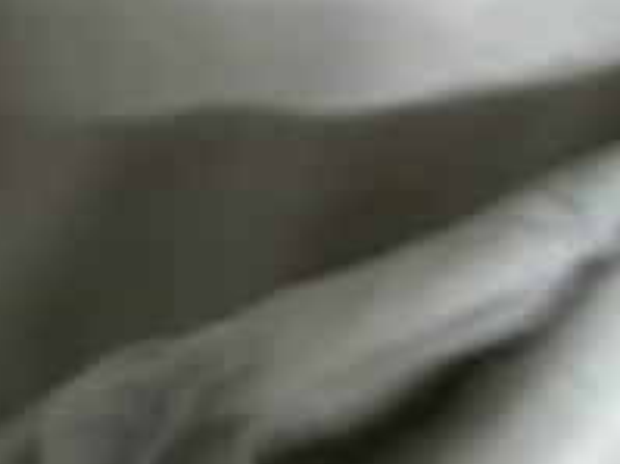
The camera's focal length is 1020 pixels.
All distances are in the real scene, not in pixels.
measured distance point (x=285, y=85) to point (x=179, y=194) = 2 cm
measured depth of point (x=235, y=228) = 13 cm
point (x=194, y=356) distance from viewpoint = 12 cm
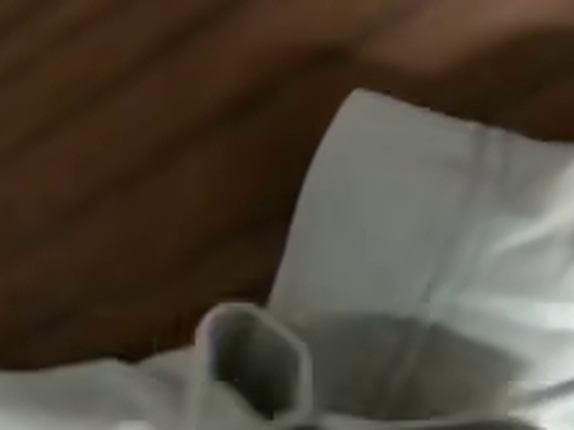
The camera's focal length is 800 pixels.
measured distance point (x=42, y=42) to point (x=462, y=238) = 6 cm
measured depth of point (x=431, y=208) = 11 cm
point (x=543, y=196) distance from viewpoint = 10 cm
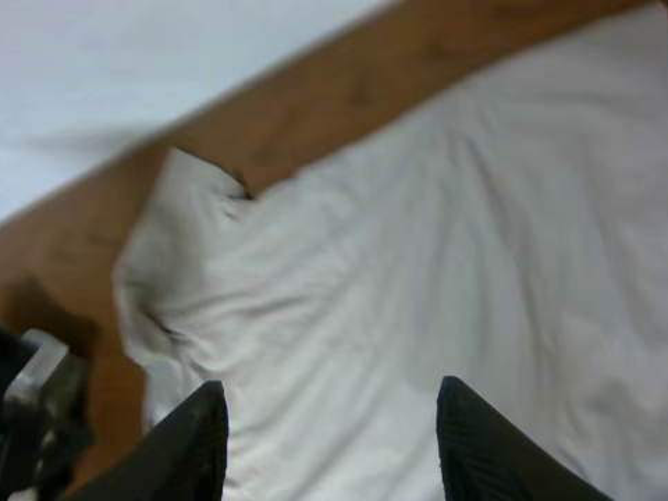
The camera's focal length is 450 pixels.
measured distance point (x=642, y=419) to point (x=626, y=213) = 17 cm
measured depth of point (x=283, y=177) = 53 cm
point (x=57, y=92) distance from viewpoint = 51 cm
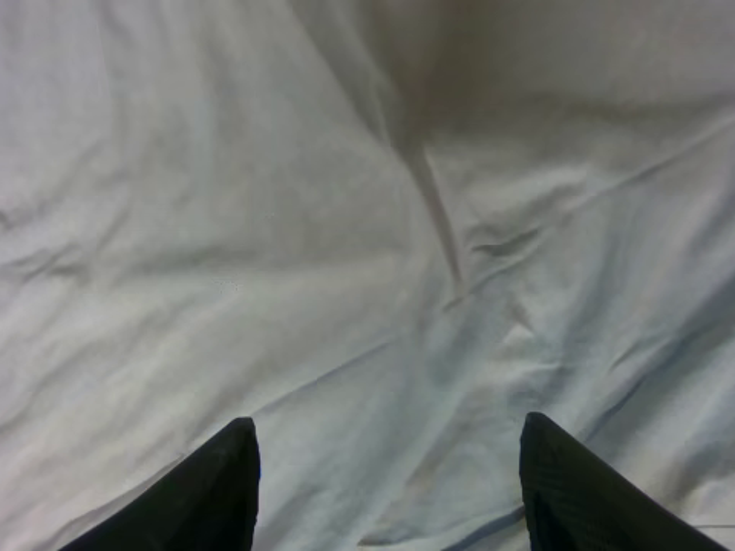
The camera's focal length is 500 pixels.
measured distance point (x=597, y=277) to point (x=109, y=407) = 25 cm
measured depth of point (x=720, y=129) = 15 cm
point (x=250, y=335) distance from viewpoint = 23 cm
